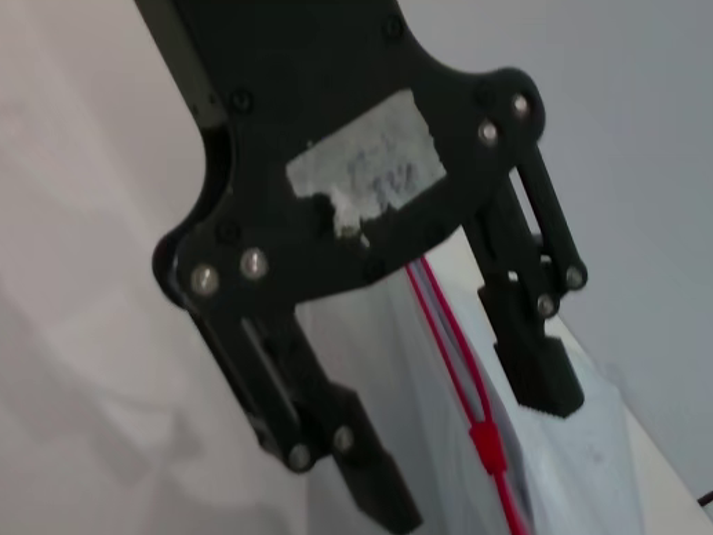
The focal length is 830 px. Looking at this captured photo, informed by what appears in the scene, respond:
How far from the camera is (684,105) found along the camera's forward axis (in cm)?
41.0

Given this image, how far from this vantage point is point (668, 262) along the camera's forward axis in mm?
428

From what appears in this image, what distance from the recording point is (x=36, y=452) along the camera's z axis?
25.2 cm

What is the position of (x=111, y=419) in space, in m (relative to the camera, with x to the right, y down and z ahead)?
(-0.080, 0.050, 0.272)

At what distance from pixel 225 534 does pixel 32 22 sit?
24.1cm

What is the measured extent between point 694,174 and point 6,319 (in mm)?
317

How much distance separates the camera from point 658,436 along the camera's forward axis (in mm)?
447

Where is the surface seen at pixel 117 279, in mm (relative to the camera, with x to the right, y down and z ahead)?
(-88, 4, 308)

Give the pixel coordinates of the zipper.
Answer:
(516, 526)

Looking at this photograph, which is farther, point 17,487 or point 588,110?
point 588,110

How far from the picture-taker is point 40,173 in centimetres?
32.1

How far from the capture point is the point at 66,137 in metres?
0.340

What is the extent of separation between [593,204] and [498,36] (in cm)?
10.9

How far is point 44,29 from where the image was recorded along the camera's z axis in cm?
37.4

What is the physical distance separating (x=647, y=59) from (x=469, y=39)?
0.350 feet

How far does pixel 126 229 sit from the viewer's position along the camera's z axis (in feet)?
1.069
